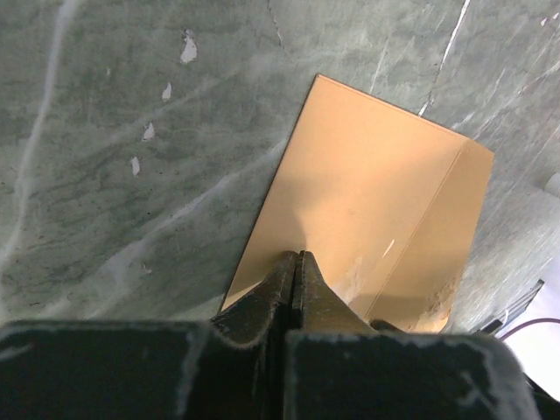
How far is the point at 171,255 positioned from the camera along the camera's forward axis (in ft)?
0.384

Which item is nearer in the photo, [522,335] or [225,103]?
[225,103]

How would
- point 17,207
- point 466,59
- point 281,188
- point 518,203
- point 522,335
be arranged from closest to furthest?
point 17,207
point 281,188
point 466,59
point 518,203
point 522,335

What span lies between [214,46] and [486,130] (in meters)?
0.163

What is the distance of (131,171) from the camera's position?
0.313ft

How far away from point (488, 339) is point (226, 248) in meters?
0.103

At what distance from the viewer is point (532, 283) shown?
622mm

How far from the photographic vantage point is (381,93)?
131mm

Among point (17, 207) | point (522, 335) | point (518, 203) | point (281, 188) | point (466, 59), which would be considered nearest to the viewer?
point (17, 207)

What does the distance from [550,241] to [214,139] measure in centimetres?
57.7

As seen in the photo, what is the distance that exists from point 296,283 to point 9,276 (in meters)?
0.070

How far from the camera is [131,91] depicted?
0.085 metres

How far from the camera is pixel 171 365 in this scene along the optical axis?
1.31 inches

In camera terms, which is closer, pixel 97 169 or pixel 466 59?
pixel 97 169

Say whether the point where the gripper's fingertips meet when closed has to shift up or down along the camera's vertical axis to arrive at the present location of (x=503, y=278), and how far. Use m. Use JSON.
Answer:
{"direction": "down", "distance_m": 0.066}

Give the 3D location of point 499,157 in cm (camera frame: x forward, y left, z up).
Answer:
(22.3, -13.6, 3.3)

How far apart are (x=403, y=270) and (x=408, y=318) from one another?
0.030 m

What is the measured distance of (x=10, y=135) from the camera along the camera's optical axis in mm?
77

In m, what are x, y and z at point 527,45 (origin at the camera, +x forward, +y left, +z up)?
(0.170, -0.118, 0.079)

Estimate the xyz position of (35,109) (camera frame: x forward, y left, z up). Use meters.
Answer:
(0.077, 0.047, 0.019)

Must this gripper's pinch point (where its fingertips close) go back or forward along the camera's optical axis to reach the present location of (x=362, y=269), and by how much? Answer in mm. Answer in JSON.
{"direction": "forward", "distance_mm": 39}

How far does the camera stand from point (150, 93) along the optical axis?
8.8 centimetres

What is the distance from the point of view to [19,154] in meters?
0.080

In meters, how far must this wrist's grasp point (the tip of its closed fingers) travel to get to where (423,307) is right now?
0.104

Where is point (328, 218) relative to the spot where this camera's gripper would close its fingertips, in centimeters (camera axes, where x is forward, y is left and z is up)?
(0.1, -1.3, 1.5)

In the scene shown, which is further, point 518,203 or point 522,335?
point 522,335

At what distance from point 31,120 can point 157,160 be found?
0.027m
